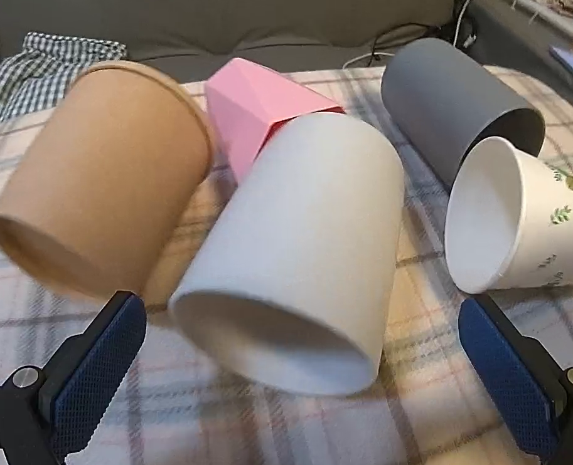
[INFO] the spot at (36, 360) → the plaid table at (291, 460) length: 12.0 centimeters
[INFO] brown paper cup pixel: (103, 184)
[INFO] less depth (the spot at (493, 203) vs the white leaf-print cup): The white leaf-print cup
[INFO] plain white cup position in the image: (304, 253)
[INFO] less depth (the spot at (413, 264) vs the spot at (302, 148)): The spot at (302, 148)
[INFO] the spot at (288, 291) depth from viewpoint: 9.8 centimeters
